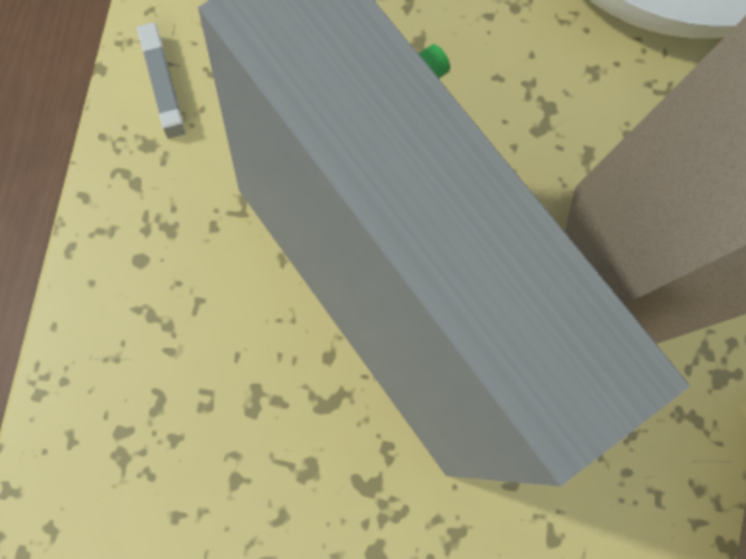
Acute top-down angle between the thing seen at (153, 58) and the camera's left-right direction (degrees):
73 degrees
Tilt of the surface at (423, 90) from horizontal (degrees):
0 degrees
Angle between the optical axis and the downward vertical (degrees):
15 degrees
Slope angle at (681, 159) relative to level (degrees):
90 degrees
